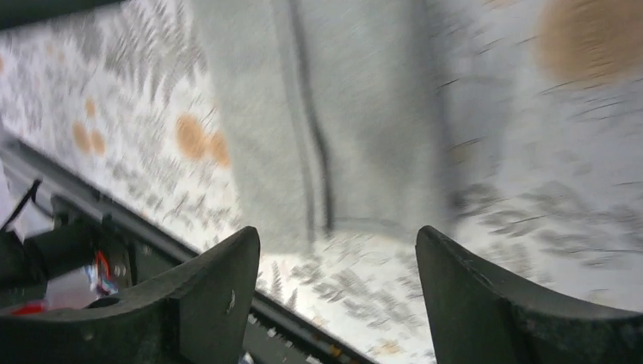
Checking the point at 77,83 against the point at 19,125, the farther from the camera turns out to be the point at 19,125.
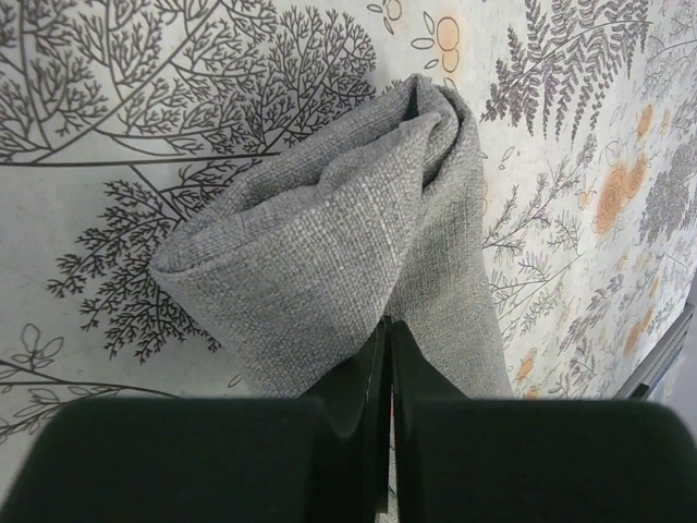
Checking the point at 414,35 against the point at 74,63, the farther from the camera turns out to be the point at 414,35.
